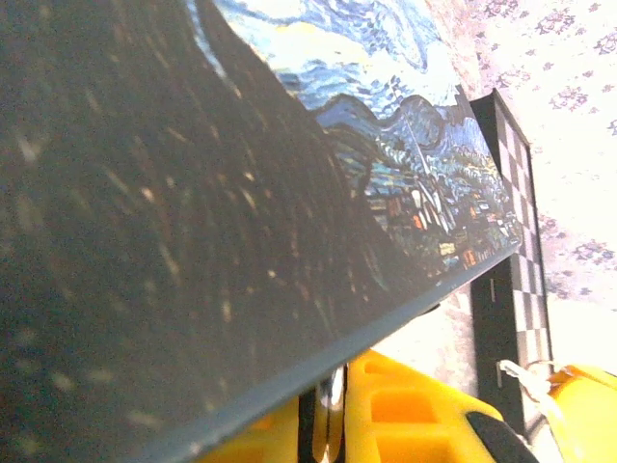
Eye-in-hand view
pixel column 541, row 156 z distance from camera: 560 millimeters
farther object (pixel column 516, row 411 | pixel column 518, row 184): pixel column 518, row 184
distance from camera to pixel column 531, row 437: 354 millimeters
